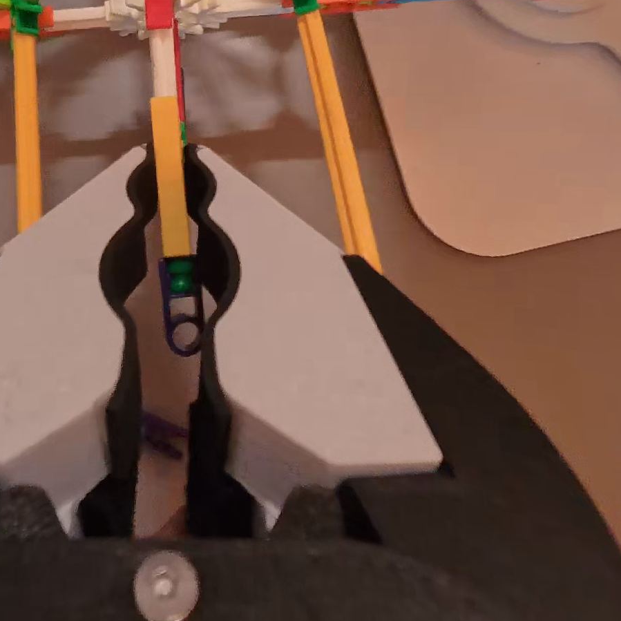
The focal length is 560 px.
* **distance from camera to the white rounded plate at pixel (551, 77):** 23 cm
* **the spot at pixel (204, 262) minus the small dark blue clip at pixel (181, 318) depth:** -3 cm
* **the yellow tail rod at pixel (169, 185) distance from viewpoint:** 12 cm
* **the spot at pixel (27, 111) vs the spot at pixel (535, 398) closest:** the spot at pixel (27, 111)
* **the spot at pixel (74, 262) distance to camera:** 9 cm
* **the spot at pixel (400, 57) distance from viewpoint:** 22 cm
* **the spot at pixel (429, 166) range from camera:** 22 cm
